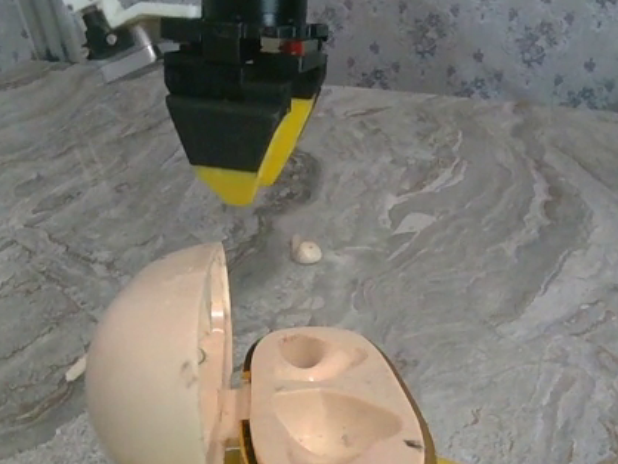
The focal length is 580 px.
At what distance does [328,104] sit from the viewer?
585 mm

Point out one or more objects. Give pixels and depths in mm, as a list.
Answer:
- case (334, 441): 65 mm

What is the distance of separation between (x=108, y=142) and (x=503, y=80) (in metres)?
0.40

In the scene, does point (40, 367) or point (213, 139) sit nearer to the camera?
point (213, 139)

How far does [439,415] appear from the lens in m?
0.29

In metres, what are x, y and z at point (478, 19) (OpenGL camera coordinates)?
(0.167, 0.208, -0.586)

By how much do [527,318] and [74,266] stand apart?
29.4cm

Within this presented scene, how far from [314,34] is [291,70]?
1.05 inches

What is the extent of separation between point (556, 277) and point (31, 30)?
2.211 ft

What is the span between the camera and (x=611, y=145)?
0.51 metres

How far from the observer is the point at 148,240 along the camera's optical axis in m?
0.41

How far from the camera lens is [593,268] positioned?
378 millimetres

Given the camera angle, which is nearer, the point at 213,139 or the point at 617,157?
the point at 213,139

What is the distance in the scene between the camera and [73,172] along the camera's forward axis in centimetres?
49.0

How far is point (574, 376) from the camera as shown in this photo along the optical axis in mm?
306

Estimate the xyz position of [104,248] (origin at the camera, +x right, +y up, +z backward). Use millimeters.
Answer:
(-143, -12, -407)

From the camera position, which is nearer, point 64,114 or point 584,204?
point 584,204

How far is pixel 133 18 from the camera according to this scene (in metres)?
0.29
